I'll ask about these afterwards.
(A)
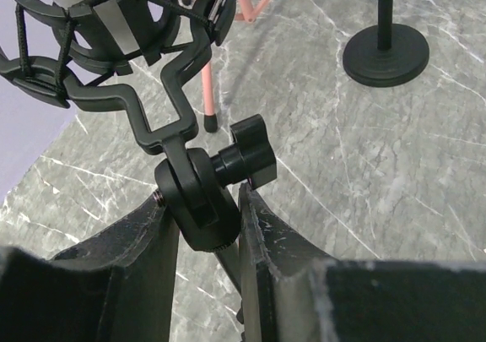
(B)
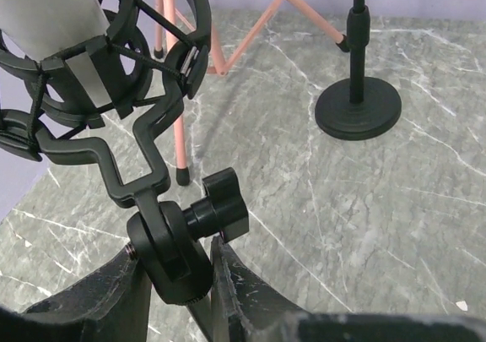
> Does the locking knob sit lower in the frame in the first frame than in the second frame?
No.
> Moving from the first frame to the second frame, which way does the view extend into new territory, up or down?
Up.
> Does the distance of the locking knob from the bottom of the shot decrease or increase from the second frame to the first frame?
Increase.
